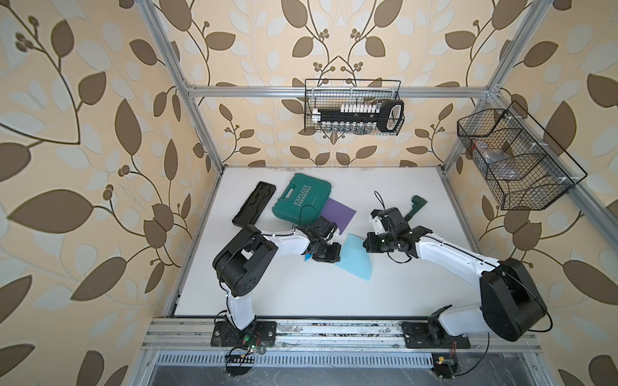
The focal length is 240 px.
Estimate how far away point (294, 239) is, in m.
0.644
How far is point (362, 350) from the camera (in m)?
0.721
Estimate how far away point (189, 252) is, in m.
0.989
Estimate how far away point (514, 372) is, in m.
0.685
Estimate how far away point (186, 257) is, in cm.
97.7
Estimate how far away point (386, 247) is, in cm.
74.6
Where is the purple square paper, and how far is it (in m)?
(334, 211), 1.095 m
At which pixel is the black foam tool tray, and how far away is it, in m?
(250, 213), 1.037 m
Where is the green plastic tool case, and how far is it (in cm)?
(303, 201), 102.9 cm
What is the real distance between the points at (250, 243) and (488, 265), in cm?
50.0
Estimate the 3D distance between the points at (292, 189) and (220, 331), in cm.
61.5
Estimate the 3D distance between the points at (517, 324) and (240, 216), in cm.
92.2
